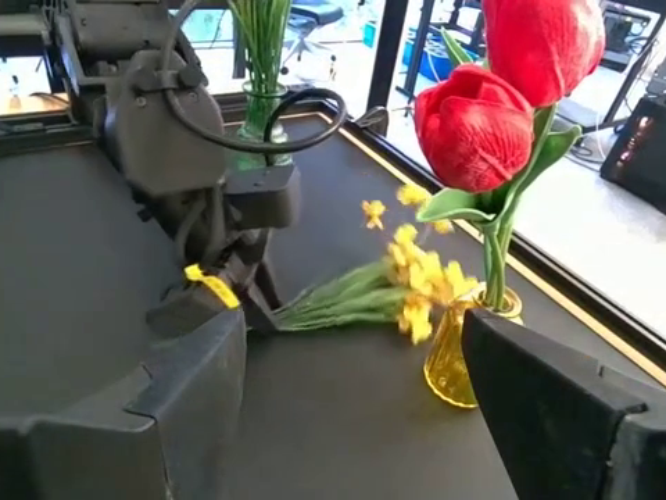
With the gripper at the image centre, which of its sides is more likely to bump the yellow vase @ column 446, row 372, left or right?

Right.

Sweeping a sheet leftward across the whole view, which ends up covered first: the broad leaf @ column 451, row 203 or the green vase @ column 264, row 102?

The broad leaf.

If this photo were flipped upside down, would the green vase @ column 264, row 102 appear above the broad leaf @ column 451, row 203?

No.

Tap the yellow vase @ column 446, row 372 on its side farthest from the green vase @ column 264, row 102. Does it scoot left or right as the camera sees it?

Left.

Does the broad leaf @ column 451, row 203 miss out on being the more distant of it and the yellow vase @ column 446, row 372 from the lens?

Yes.

